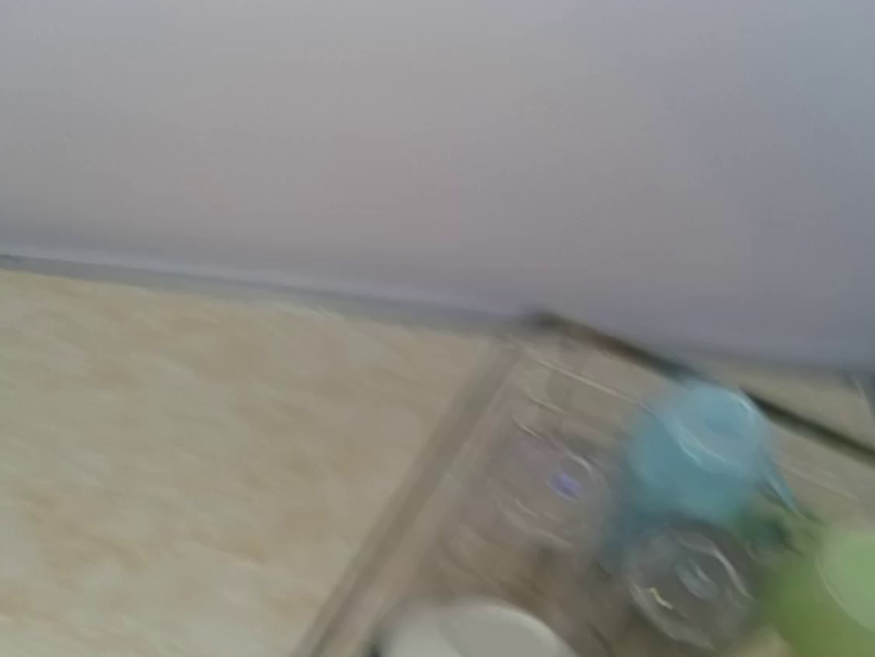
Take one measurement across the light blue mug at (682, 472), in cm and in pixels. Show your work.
True size ≈ 6.1 cm
Endpoints: (662, 400), (695, 518)
Apparent size = √((695 - 662)² + (518 - 400)²) = 123 px
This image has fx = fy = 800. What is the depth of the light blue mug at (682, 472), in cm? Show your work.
Depth = focal length · true size / apparent size = 800 · 6.1 / 123 = 39.7 cm
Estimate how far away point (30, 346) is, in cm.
55.5
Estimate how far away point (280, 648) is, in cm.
42.4
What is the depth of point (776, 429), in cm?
57.0
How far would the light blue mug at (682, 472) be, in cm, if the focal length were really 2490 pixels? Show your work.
Depth = focal length · true size / apparent size = 2490 · 6.1 / 123 = 123.5 cm
